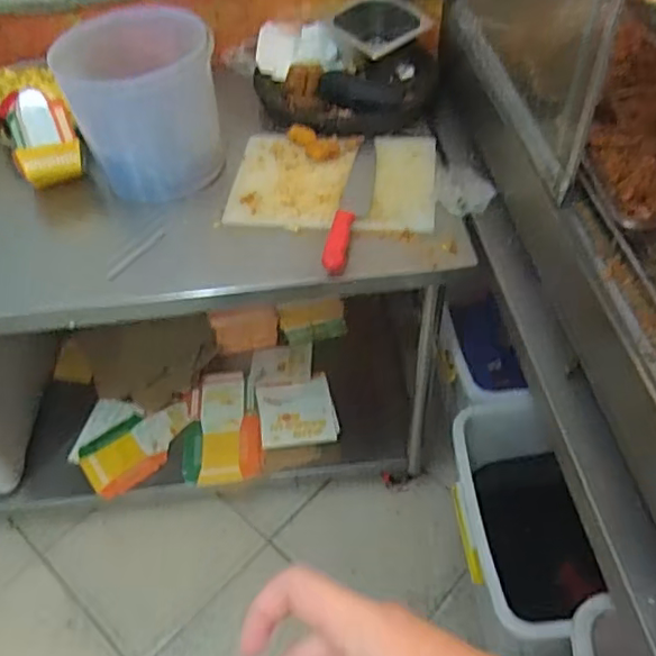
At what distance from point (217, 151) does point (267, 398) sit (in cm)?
62.5

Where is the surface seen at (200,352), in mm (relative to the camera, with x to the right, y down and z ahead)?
(-312, 59, 1601)

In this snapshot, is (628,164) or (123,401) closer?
(628,164)

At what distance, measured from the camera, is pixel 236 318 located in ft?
5.311

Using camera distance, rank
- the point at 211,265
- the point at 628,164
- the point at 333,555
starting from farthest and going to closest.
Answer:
1. the point at 333,555
2. the point at 211,265
3. the point at 628,164

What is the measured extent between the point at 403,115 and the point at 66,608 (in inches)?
50.88

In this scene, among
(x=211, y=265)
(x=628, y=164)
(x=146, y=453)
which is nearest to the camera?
(x=628, y=164)

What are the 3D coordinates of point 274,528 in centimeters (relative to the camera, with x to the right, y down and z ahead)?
(-12.5, 47.1, 153.6)

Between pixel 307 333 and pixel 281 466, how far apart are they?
0.359 meters

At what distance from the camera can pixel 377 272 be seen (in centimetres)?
97.6

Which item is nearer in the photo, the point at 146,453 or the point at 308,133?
the point at 308,133

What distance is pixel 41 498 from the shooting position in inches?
60.75

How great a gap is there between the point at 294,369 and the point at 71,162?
71.1cm

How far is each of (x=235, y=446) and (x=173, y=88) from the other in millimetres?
805

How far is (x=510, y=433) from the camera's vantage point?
1.185m

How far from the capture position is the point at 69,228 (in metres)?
1.221

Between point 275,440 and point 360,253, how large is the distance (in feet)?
1.999

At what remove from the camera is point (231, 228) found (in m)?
1.069

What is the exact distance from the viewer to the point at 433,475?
5.150 feet

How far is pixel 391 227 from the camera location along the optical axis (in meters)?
1.017

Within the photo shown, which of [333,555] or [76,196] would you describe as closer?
[76,196]

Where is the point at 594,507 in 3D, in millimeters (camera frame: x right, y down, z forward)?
(301, 202, 737)

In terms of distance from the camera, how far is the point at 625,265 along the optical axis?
751 mm
